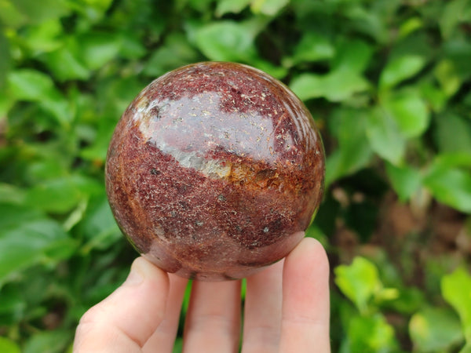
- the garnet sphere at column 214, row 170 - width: 7 centimetres
